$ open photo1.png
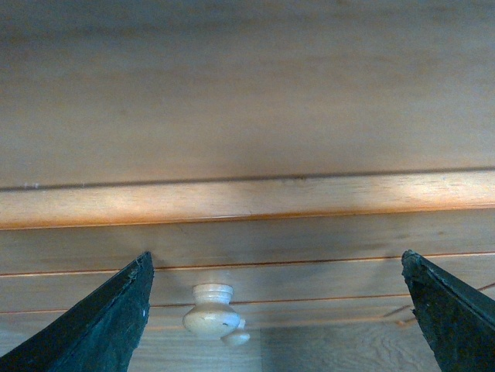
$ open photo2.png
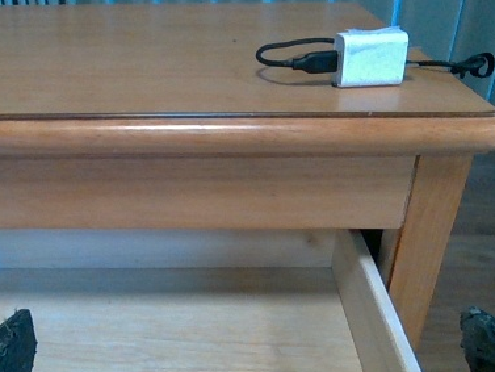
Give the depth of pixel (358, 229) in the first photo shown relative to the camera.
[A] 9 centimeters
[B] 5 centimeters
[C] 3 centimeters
[A] 9 centimeters
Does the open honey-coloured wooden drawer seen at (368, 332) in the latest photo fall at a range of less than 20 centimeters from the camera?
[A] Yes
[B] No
[B] No
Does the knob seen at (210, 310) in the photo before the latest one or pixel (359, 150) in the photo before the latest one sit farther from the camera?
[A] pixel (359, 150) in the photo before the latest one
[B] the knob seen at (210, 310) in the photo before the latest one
[B] the knob seen at (210, 310) in the photo before the latest one
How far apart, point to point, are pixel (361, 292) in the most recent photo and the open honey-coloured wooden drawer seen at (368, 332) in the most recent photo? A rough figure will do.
3 centimeters.
